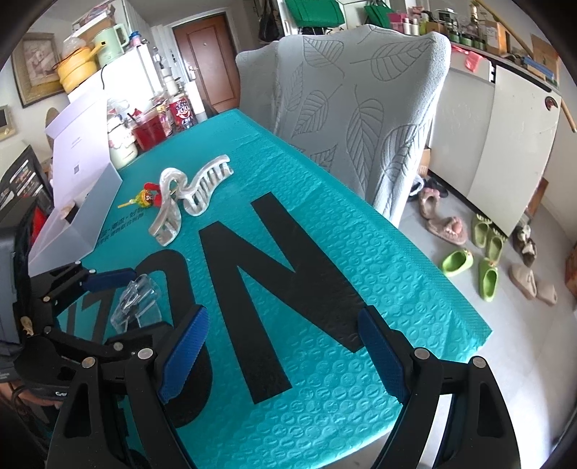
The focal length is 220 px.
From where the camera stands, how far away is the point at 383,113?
0.277 metres

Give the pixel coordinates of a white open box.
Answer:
[83, 201]

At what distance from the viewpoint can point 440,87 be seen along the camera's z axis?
0.588 ft

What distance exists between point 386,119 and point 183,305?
360 mm

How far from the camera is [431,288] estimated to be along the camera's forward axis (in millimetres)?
119

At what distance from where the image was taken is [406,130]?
0.831ft

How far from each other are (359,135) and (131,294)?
39.0cm

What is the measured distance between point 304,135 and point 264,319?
42.9 cm

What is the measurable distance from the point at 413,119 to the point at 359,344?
0.299 metres

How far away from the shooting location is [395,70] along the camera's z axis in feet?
0.736

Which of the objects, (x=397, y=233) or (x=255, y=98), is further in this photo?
(x=255, y=98)

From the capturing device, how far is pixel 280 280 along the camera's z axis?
6.12 inches

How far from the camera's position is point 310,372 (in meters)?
0.107

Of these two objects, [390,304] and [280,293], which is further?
[280,293]

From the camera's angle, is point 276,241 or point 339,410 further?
point 276,241

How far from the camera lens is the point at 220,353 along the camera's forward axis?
129 millimetres

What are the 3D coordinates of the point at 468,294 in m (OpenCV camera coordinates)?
(0.884, 0.232, 0.771)

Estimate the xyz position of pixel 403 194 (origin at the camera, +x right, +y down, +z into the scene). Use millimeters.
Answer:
(193, -83, 314)
